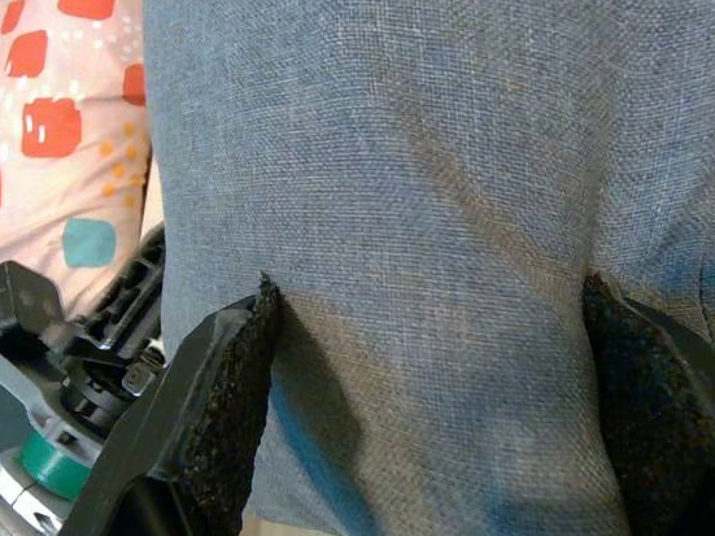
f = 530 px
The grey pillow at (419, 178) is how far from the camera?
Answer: I'd say 3.5 in.
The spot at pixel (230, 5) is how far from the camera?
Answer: I'd say 4.2 in.
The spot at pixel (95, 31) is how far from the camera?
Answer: I'd say 22.0 in.
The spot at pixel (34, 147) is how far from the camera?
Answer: I'd say 21.4 in.
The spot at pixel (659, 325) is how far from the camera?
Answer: I'd say 3.1 in.
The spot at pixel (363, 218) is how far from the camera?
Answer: I'd say 3.6 in.
